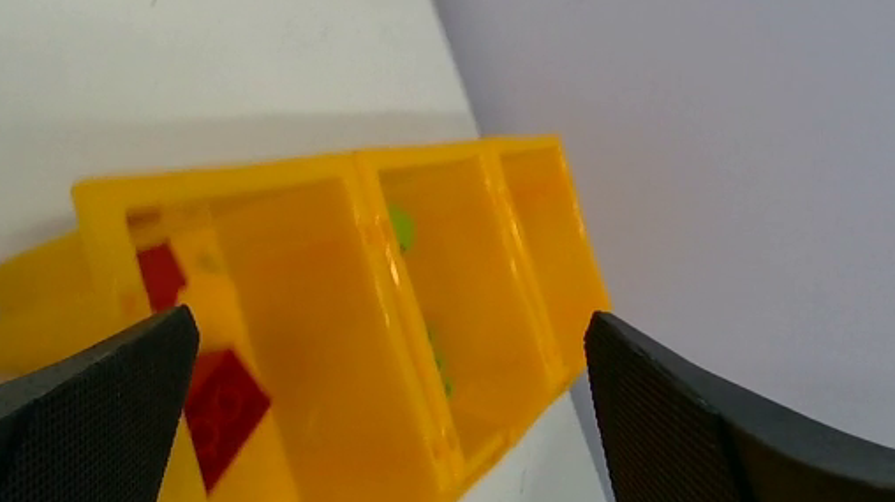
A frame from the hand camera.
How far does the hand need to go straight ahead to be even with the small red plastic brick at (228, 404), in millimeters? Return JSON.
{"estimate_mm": 36}

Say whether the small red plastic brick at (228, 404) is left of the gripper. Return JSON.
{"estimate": true}

